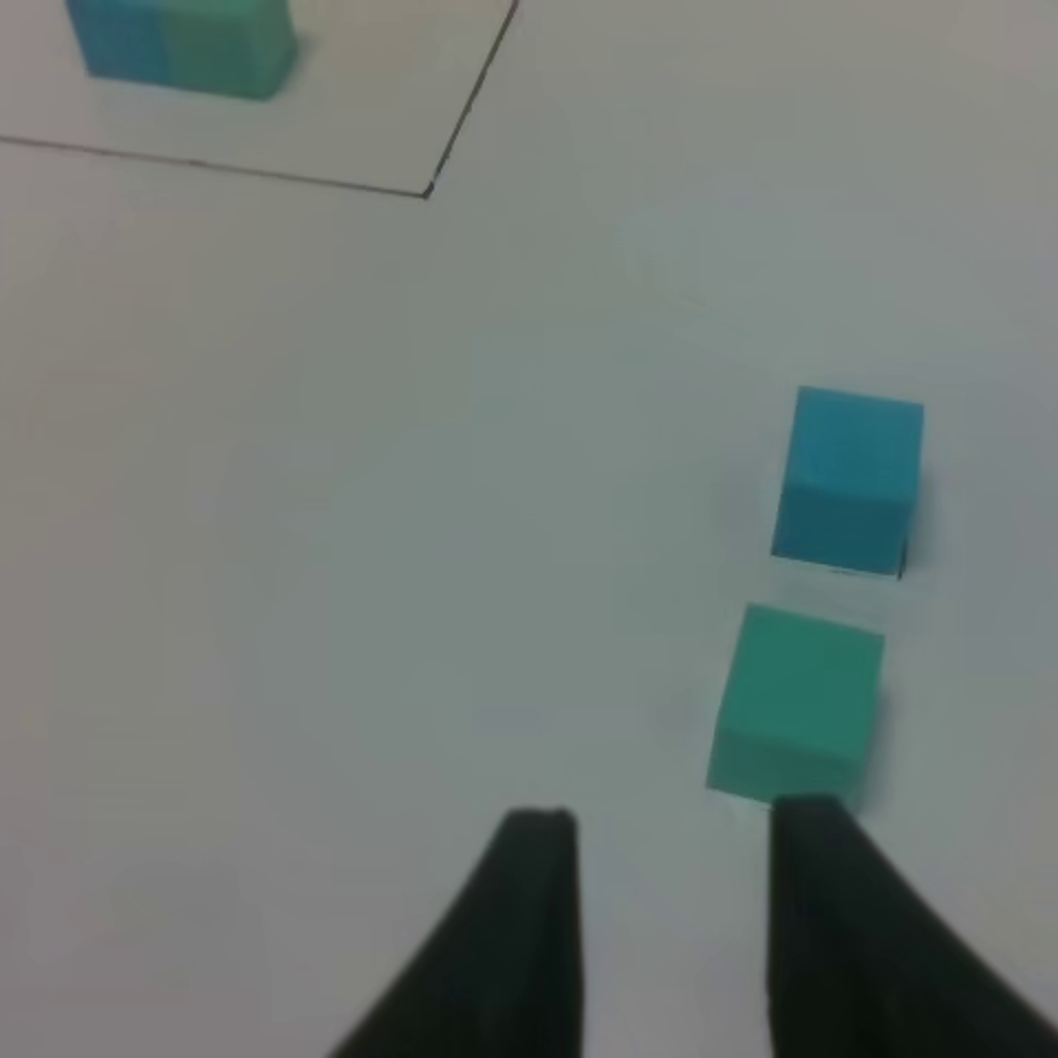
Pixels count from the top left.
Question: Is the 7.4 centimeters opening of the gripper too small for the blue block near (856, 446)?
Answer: no

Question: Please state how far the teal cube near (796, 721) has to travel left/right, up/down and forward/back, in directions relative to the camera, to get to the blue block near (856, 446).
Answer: right 2.5 centimeters, then up 7.4 centimeters, then forward 5.3 centimeters

